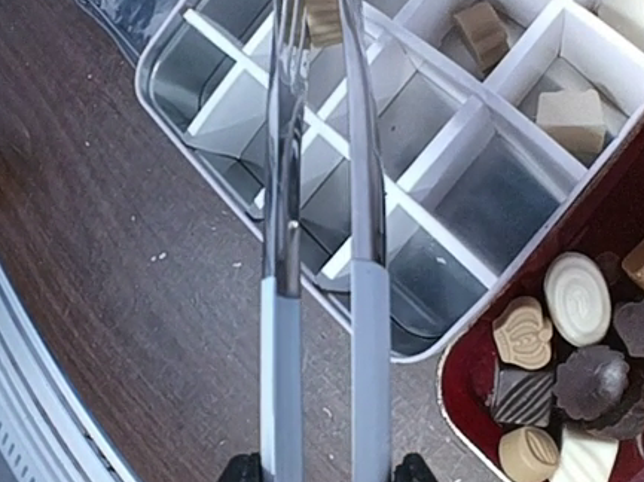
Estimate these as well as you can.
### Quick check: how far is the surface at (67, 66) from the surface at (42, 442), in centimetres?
Approximately 27.9 cm.

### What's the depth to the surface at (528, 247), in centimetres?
Looks like 14.6 cm.

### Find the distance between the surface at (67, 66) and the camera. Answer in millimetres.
321 mm, roughly.

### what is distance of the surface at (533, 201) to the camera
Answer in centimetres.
19.6 cm.

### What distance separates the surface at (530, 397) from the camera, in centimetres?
17.9 cm.

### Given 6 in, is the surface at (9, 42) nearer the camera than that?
no

